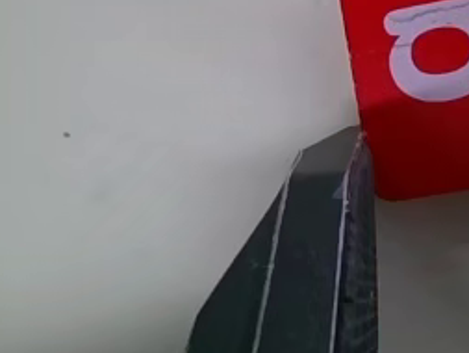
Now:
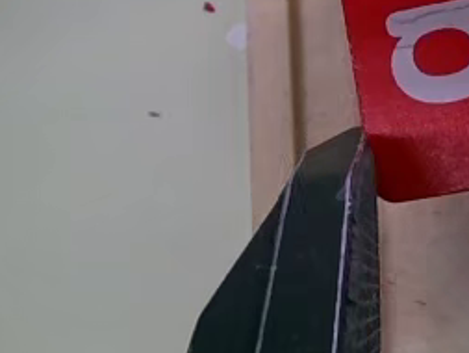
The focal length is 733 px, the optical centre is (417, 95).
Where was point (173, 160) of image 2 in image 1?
out of view
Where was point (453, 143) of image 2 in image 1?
moved
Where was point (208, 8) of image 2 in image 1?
out of view
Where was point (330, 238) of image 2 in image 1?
on the gripper
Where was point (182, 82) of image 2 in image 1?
out of view
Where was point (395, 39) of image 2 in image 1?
moved
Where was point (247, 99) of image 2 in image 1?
out of view
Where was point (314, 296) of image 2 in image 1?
on the gripper
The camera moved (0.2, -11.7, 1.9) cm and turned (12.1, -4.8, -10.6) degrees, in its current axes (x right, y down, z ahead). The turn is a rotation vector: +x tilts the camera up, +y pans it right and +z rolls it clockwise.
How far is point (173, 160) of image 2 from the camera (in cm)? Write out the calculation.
Same point in image 1: out of view, so can't triangulate
Depth by eye ≈ 12.0 cm
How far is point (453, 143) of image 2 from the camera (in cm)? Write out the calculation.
Same point in image 1: it moved, so can't triangulate
Depth by eye ≈ 9.2 cm
